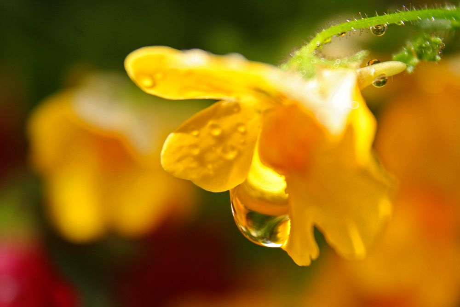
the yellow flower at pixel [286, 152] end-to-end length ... 20 mm
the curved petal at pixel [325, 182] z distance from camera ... 61 mm
